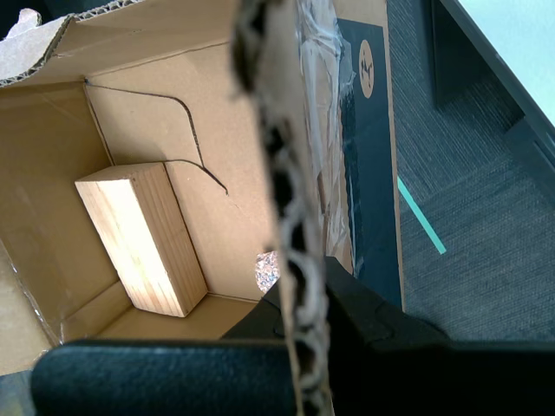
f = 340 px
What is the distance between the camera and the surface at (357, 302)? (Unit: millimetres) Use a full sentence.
Seen from the camera, the surface at (357, 302) lies at a depth of 72mm.
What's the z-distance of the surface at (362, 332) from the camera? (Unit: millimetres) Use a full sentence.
From where the picture was taken, the surface at (362, 332) is about 61mm away.
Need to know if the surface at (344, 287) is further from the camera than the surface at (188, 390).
Yes.
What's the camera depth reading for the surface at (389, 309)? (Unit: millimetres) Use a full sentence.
From where the picture was taken, the surface at (389, 309) is about 68mm away.
